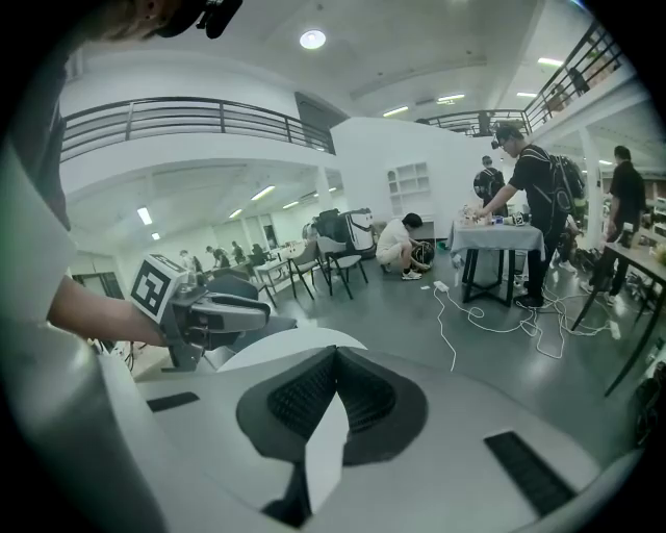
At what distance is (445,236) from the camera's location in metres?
3.729

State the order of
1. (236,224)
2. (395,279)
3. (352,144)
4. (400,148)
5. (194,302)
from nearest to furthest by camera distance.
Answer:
(194,302), (395,279), (400,148), (352,144), (236,224)

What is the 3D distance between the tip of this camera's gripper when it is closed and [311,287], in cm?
294.1

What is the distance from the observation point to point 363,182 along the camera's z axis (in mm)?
4344

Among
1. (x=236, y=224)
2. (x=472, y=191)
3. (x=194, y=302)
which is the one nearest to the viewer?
(x=194, y=302)

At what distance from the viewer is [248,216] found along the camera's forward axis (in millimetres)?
5847

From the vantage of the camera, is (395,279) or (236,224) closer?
(395,279)

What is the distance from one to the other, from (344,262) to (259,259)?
4.544 m

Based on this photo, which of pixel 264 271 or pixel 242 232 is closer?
pixel 264 271

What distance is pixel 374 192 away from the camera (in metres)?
4.293

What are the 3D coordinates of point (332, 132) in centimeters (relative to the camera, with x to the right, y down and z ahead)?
(-6.7, -435.3, 415.5)

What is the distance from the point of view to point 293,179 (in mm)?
4602

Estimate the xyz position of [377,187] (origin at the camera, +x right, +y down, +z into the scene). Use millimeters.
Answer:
(1240, -2312, 4191)

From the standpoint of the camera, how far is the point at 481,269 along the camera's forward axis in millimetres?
2032

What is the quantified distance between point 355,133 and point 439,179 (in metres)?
2.780

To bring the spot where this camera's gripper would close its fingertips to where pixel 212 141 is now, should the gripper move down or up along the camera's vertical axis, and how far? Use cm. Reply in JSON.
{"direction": "up", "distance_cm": 226.2}

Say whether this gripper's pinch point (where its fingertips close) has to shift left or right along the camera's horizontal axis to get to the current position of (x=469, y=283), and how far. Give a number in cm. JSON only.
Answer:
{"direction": "right", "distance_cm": 144.5}

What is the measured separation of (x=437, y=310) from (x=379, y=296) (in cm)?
81.4

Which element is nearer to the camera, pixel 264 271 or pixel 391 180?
pixel 264 271

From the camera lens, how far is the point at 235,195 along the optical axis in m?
4.118

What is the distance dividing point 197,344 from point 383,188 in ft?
15.959

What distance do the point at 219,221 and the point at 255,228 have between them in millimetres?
1563

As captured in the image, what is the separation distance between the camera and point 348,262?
222.9cm

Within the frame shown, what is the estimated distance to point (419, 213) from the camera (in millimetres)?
3845

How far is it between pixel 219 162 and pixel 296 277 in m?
2.916

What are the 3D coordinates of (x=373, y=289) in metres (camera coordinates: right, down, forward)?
(0.597, 0.350, 2.378)

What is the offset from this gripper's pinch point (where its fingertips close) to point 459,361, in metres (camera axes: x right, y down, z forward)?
(0.979, 0.682, 0.813)
